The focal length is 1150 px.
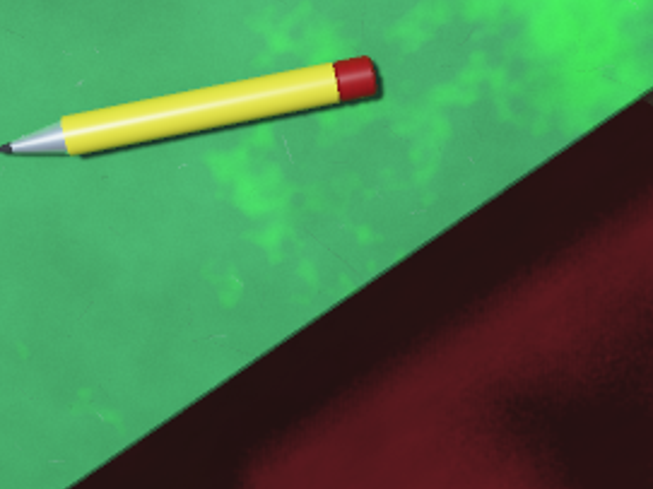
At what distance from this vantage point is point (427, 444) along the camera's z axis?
856 millimetres

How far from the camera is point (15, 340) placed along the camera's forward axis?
0.386m

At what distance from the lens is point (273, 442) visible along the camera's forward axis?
3.309 feet

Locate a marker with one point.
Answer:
(201, 109)

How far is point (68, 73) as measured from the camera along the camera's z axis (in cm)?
35.8

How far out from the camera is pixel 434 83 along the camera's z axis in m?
0.370

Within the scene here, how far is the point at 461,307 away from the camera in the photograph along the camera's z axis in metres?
0.998
